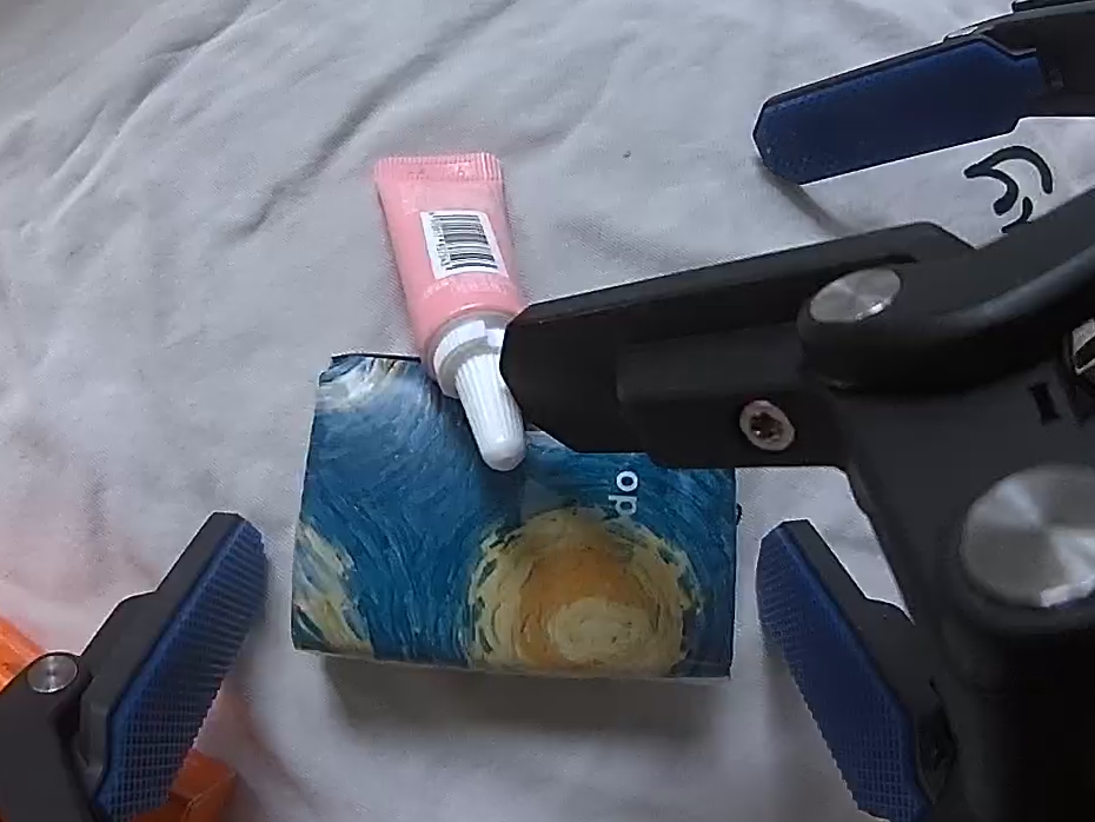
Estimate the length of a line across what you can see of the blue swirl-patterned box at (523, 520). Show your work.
True span: about 6.1 cm
Endpoints: (301, 500), (735, 539)
Span in pixels = sqrt((735 - 301)^2 + (539 - 500)^2) = 436 px
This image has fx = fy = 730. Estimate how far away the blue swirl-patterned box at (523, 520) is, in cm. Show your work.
Depth = focal length * true span / span in pixels = 730 * 6.1 / 436 = 10.2 cm
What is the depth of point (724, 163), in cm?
14.4
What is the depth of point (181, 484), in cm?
11.6
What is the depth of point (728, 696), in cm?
10.9
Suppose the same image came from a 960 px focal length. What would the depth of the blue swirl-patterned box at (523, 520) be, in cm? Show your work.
Depth = focal length * true span / span in pixels = 960 * 6.1 / 436 = 13.4 cm
